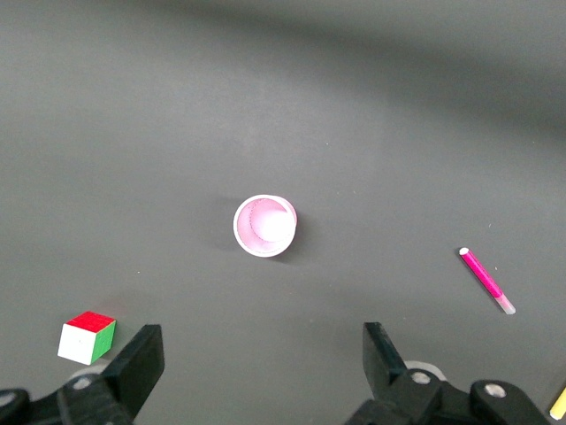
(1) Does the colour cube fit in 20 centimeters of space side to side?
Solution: yes
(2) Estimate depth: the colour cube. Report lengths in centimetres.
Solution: 56.5 centimeters
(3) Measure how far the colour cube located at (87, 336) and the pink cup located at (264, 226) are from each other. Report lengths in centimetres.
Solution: 34.8 centimeters
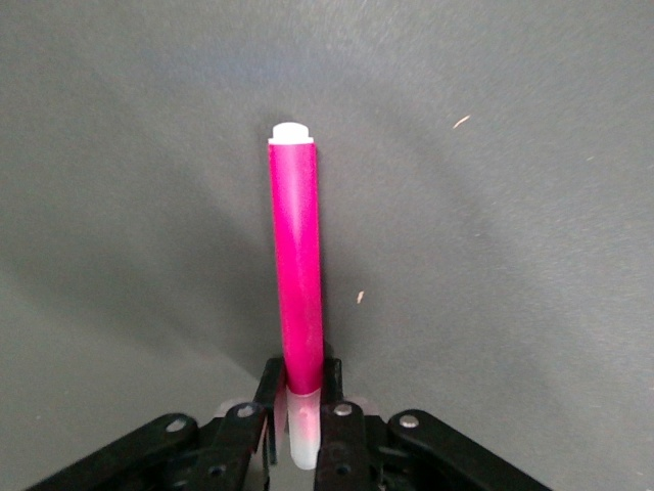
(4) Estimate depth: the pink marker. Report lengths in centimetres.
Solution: 13.6 centimeters
